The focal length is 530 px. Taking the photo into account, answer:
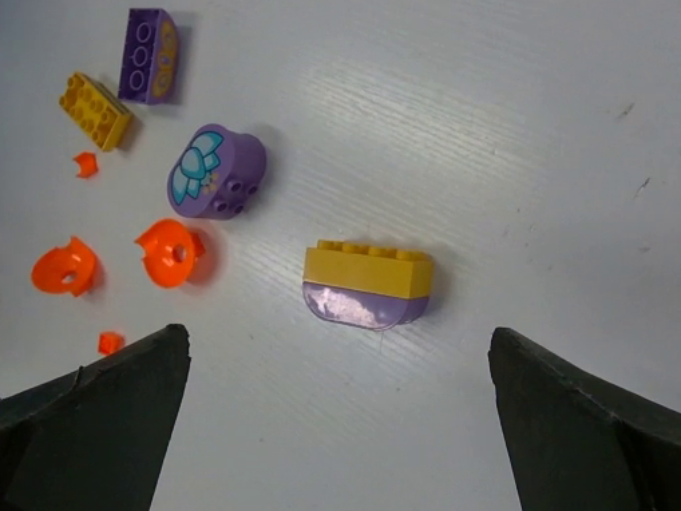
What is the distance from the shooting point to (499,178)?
270 mm

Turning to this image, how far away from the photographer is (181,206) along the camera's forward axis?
0.335 metres

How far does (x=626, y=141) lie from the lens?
0.242m

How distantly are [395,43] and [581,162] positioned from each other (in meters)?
0.123

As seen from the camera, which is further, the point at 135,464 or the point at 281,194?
the point at 281,194

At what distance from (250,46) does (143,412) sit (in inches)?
11.23

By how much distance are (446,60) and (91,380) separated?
0.810 feet

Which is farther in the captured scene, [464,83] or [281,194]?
[281,194]

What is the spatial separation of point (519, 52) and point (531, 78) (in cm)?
1.5

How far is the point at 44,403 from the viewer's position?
9.0 cm

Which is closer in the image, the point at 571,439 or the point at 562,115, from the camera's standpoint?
the point at 571,439

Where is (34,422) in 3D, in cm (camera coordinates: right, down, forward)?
(-4.8, 2.6, 8.2)

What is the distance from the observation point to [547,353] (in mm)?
115

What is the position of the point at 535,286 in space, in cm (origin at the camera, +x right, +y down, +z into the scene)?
(9.8, 1.6, 26.1)

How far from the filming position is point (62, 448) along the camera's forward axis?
87 mm

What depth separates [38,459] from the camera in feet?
0.267

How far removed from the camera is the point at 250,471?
1.142ft

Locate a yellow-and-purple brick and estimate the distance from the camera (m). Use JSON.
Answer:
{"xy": [367, 284], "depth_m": 0.272}
